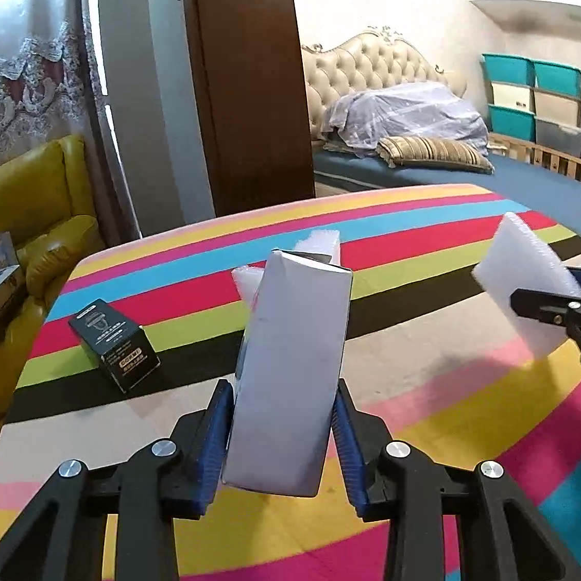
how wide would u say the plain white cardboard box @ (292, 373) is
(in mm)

~36 mm.

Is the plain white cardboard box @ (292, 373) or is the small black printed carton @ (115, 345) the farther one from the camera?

The small black printed carton.

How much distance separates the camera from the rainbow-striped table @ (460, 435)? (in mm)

~153 mm.

